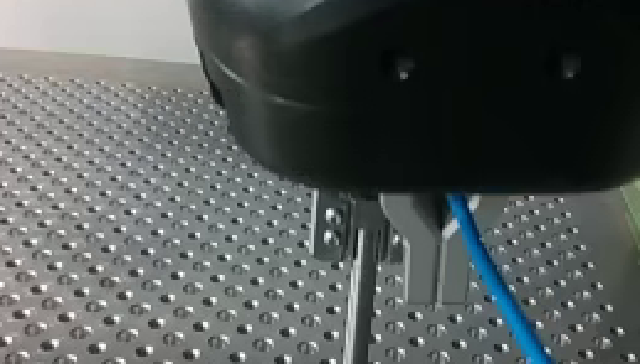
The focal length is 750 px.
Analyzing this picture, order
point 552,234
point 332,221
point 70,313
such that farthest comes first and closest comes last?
point 552,234
point 70,313
point 332,221

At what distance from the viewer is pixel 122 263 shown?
1.300ft

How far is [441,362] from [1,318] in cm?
19.9

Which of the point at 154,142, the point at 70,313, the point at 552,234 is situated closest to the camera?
the point at 70,313

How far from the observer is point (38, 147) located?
512 mm

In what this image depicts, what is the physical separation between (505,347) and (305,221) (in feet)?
0.482

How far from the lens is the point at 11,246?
0.402 m

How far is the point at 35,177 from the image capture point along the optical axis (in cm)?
47.2

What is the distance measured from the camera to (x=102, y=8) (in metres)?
1.121

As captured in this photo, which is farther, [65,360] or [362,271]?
[65,360]

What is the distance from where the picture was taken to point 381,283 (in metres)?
0.384

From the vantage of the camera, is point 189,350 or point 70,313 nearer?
point 189,350

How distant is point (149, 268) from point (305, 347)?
3.88 inches

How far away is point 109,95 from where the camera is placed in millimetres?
601

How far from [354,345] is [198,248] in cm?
19.6

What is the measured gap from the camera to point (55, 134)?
529mm

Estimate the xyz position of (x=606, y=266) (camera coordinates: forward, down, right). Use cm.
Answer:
(40.9, 4.7, 16.1)

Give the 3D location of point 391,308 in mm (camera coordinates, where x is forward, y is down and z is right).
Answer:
(365, 62, 35)

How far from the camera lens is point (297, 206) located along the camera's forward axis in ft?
1.495

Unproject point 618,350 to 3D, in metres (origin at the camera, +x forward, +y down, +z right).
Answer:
(0.342, 0.079, 0.142)

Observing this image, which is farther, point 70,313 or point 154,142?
point 154,142

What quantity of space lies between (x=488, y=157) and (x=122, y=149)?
1.494 ft

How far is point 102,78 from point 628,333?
457mm
